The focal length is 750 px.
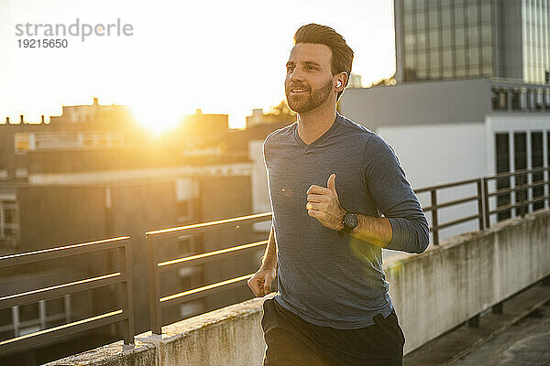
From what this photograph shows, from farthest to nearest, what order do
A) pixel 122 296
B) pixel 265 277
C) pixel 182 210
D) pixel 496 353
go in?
pixel 182 210 → pixel 496 353 → pixel 122 296 → pixel 265 277

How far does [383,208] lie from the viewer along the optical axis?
2877 millimetres

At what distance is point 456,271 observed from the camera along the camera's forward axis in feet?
28.8

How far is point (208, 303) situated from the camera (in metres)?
55.7

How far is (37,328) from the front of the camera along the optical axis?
4231 cm

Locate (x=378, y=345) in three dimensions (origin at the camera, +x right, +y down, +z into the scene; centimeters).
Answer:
(41, 65, 301)

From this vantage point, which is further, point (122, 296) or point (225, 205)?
point (225, 205)

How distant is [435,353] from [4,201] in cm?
5189

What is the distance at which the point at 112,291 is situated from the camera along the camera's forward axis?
46.9 m

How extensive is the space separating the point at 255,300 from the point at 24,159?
59688 mm

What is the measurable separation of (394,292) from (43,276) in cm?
4020

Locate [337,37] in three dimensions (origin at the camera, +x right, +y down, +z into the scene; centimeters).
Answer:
(26, -59, 306)

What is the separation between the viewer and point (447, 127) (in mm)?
60469

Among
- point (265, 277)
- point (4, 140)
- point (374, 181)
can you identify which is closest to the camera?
point (374, 181)

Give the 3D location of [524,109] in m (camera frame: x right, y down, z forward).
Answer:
(20.22, -5.97, 60.59)

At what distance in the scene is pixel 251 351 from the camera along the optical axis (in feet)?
18.8

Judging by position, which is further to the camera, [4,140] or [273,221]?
[4,140]

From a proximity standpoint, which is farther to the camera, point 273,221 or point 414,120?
point 414,120

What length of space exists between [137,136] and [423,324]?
59.2m

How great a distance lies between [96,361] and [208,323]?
1.02 metres

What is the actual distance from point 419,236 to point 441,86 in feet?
195

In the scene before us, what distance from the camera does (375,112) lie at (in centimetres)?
6356

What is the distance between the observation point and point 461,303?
8766 millimetres
